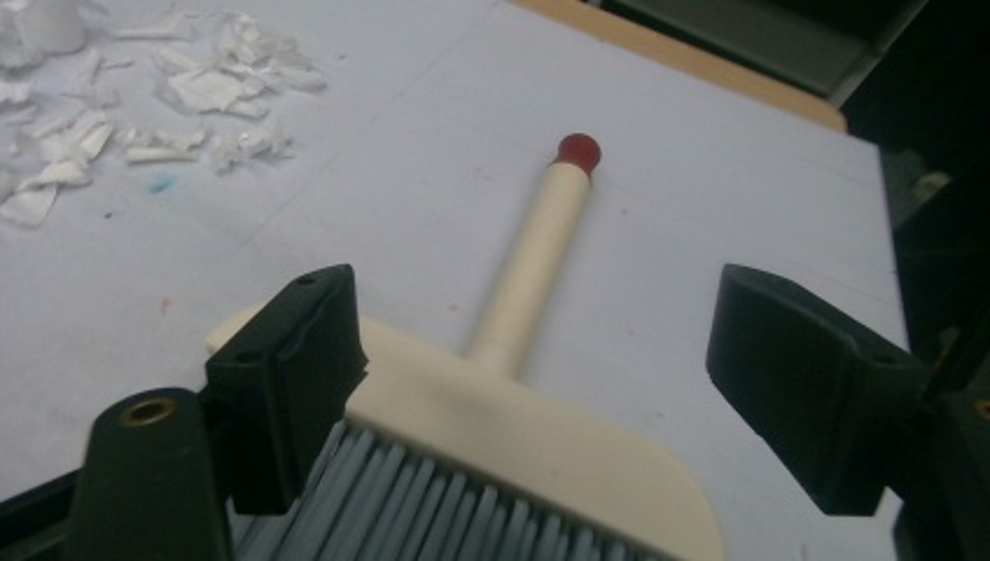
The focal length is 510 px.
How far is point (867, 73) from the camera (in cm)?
137.7
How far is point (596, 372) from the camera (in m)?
0.198
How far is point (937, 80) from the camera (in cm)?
133.6
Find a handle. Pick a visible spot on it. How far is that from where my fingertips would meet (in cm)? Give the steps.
Where the fingertips would meet: pixel (533, 319), depth ≈ 11.2 cm
Handle: pixel (531, 274), depth ≈ 21.3 cm
Forward = object depth - fingertip depth = 21.3 - 11.2 = 10.1 cm
Right of the fingertips ≈ 0.7 cm
Down from the fingertips ≈ -1.1 cm
Distance = sqrt(forward^2 + right^2 + down^2) = sqrt(10.1^2 + 0.7^2 + (-1.1)^2) = 10.2 cm
